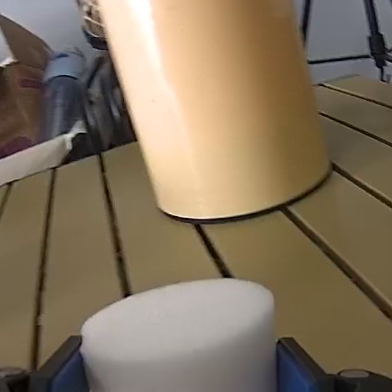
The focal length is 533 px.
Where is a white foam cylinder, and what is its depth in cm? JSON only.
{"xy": [182, 369], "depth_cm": 11.4}
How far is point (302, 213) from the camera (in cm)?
35.0
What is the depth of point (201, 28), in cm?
31.8
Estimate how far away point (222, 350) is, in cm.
11.6
